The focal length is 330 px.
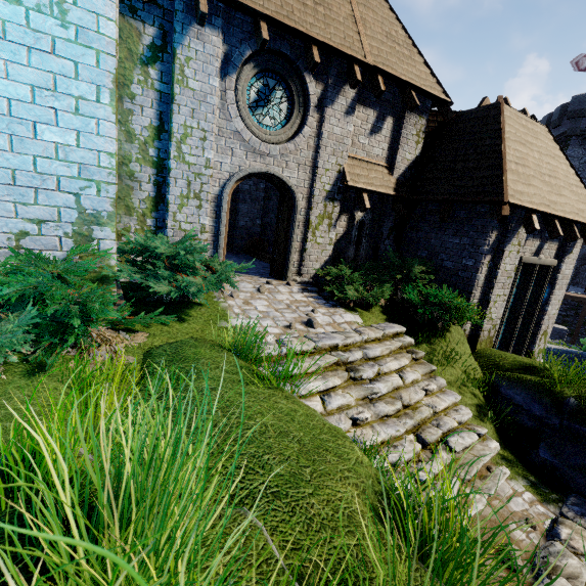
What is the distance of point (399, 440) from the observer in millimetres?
5494

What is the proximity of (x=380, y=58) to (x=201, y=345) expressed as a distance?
30.0 feet

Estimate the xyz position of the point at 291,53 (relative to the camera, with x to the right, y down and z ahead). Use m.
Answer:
(-0.03, -5.74, 8.00)

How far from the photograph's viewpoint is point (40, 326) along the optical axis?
11.6 ft

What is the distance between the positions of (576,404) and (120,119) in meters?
11.0

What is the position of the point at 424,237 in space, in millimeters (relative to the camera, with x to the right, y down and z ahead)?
(4300, -1787, 10803)

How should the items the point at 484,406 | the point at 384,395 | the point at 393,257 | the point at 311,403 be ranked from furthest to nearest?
the point at 393,257 → the point at 484,406 → the point at 384,395 → the point at 311,403

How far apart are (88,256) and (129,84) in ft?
14.2

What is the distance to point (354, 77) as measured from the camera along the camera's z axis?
847cm

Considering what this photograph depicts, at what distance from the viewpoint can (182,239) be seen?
260 inches

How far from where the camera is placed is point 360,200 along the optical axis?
979cm

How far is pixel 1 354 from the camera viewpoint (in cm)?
302

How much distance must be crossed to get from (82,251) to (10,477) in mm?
3038

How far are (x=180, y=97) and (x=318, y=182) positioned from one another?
12.9 feet

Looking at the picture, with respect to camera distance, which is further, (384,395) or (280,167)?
(280,167)

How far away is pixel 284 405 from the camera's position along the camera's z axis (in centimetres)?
348

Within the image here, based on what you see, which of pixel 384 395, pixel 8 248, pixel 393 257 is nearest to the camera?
pixel 8 248

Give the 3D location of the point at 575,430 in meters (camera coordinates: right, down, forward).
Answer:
(5.50, 2.68, 6.41)

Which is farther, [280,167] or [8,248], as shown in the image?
[280,167]

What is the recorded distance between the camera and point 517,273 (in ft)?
33.5

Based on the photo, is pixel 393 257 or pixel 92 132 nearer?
pixel 92 132

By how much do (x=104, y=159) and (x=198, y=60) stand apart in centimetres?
416

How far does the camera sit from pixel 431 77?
33.6ft
